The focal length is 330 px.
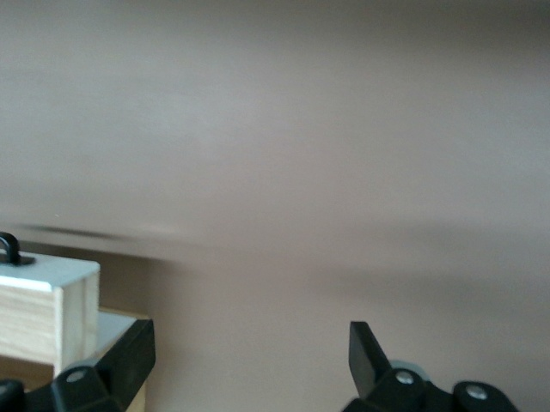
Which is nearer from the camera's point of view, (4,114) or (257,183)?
(257,183)

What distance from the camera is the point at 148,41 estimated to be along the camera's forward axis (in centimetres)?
48.3

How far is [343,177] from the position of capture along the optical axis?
472 mm

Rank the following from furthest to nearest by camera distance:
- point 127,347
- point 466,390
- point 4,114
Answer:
1. point 4,114
2. point 127,347
3. point 466,390

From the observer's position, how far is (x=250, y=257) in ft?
1.664

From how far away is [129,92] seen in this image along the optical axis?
0.497m

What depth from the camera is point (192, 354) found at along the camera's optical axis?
54.4 centimetres

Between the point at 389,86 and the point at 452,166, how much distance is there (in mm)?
139

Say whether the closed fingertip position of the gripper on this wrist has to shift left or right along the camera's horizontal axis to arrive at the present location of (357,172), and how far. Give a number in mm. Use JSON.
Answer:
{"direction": "right", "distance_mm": 124}

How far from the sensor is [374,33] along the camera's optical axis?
440mm

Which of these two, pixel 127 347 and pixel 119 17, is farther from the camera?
pixel 119 17

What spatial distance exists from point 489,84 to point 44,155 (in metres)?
0.665

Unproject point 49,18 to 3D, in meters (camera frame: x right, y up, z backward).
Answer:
(-0.344, 0.286, -0.499)

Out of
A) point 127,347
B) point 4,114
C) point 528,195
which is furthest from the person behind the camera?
point 4,114

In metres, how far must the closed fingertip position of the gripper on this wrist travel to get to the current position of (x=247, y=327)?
0.385

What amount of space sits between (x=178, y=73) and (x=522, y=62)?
462mm

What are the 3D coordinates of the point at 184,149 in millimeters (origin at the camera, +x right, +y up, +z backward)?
(-139, 86, -498)

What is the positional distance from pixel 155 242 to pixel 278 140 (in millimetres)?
250

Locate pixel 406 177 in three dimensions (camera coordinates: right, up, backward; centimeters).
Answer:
(17.9, 4.2, -46.0)

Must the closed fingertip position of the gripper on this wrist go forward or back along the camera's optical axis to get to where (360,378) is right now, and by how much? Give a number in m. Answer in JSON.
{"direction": "back", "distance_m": 0.035}

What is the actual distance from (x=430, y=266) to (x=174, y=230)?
38.6 cm

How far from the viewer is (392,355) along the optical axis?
1.633ft

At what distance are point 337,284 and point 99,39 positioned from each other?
0.510 metres

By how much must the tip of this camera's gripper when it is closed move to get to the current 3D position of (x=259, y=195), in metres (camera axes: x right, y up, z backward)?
(-0.016, 0.078, -0.328)

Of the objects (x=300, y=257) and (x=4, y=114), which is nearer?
(x=300, y=257)

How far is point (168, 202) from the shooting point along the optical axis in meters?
0.513

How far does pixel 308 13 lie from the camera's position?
448mm
